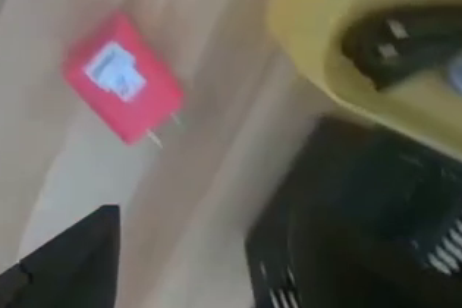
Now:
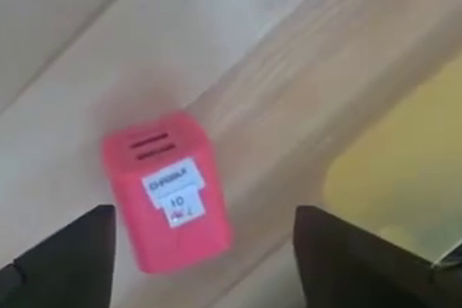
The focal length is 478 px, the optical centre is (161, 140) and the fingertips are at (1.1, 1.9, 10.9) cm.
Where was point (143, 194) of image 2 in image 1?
[91, 83]
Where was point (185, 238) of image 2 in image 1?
[141, 107]
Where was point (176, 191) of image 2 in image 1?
[116, 72]
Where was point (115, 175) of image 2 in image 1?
[67, 74]
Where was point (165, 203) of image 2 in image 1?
[111, 84]
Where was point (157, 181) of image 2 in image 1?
[96, 68]
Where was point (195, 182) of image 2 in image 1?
[127, 60]
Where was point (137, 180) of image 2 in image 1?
[82, 73]
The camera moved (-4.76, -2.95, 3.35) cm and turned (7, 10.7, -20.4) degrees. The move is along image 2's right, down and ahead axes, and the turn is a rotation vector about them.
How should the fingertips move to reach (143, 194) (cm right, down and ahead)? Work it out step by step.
In image 1: (91, 83)
Lens distortion: small
Without the rotation = (91, 83) rotated by (-7, -10.7, 20.4) degrees = (14, 102)
Parallax in x = 14 − 143 = -129 px
Pixels from centre = 14 − 161 = -147 px
Depth = (focal length × move right − pixels from centre × move ahead) ÷ parallax = (478 × (-4.76) − (-147) × 3.35) ÷ (-129) = (-2275.28 − (-492.45)) ÷ (-129) = -1782.83 ÷ (-129) = 13.8 cm
Right of the camera = (x − centre x) × depth ÷ focal length = (143 − 161) × 13.8 ÷ 478 = -0.5 cm
Down from the camera = (y − centre y) × depth ÷ focal length = (194 − 140) × 13.8 ÷ 478 = 1.6 cm
Offset = (right, down, depth) − fingertips = (-0.5, 1.6, 13.8) − (1.1, 1.9, 10.9) = (-1.6, -0.3, 2.9) cm
If I closed now, would that point be between the fingertips? no
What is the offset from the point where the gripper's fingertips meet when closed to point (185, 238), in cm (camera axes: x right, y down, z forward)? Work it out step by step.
In image 1: (141, 107)
Lens distortion: small
Without the rotation = (141, 107) rotated by (-7, -10.7, 20.4) degrees = (55, 143)
Parallax in x = 55 − 185 = -130 px
Pixels from centre = 55 − 161 = -106 px
Depth = (focal length × move right − pixels from centre × move ahead) ÷ parallax = (478 × (-4.76) − (-106) × 3.35) ÷ (-130) = (-2275.28 − (-355.1)) ÷ (-130) = -1920.18 ÷ (-130) = 14.8 cm
Right of the camera = (x − centre x) × depth ÷ focal length = (185 − 161) × 14.8 ÷ 478 = 0.7 cm
Down from the camera = (y − centre y) × depth ÷ focal length = (238 − 140) × 14.8 ÷ 478 = 3.0 cm
Offset = (right, down, depth) − fingertips = (0.7, 3.0, 14.8) − (1.1, 1.9, 10.9) = (-0.4, 1.1, 3.9) cm
If I closed now, would that point be between the fingertips? no
